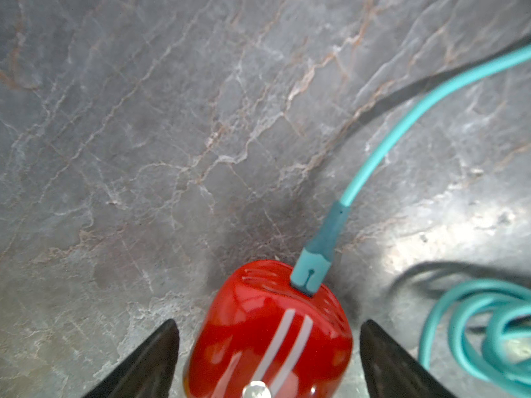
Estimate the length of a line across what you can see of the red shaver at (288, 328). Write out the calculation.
Physical size ≈ 5.5 cm
Edges: (201, 328), (350, 328)
Size in the image = 350 − 201 = 149 px
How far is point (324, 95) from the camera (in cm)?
7.9
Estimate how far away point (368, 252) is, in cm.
9.2
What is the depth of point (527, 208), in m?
0.078
